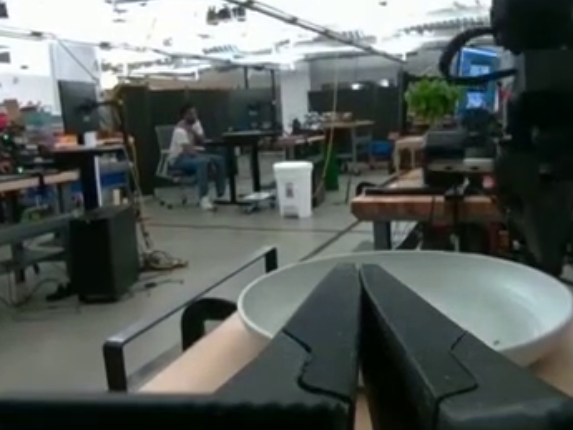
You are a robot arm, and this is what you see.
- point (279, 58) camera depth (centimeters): 592
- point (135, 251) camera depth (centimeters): 409
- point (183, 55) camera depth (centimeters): 594
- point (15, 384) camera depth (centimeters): 266
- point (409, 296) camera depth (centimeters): 9
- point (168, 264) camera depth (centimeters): 426
